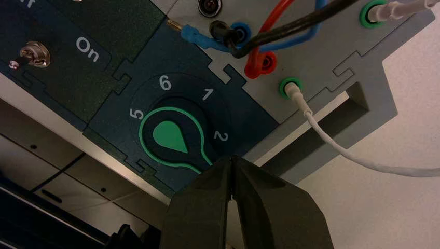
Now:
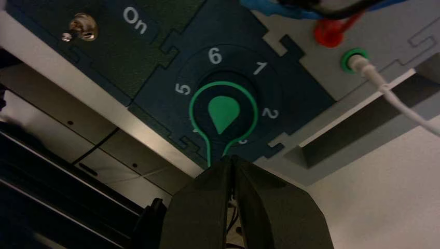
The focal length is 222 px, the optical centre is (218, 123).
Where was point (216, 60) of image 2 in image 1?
[166, 87]
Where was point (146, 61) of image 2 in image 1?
[99, 88]
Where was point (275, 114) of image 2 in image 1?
[225, 137]
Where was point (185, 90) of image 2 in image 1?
[139, 115]
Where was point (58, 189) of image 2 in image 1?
[10, 220]
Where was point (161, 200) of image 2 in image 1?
[128, 226]
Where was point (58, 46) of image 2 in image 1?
[10, 72]
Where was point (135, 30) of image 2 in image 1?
[88, 58]
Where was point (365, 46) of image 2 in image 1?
[298, 75]
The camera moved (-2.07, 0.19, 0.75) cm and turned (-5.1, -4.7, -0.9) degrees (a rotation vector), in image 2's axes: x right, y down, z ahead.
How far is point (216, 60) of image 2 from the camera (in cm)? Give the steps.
Same point in image 1: (166, 87)
Lens distortion: small
With the camera's turn undone = (166, 87) rotated by (5.1, 4.7, 0.9) degrees = (185, 66)
Shift in x = 185 − 216 = -31 px
Pixels from centre = 185 − 218 = -33 px
Depth = (focal length × move right − pixels from centre × move ahead) / shift = (222 × (-2.07) − (-33) × 0.75) / (-31) = (-459.54 − (-24.75)) / (-31) = -434.79 / (-31) = 14.0 cm
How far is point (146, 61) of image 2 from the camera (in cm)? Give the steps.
Same point in image 1: (99, 88)
Lens distortion: small
With the camera's turn undone = (99, 88) rotated by (5.1, 4.7, 0.9) degrees = (120, 68)
Shift in x = 120 − 146 = -26 px
Pixels from centre = 120 − 218 = -98 px
Depth = (focal length × move right − pixels from centre × move ahead) / shift = (222 × (-2.07) − (-98) × 0.75) / (-26) = (-459.54 − (-73.5)) / (-26) = -386.04 / (-26) = 14.8 cm
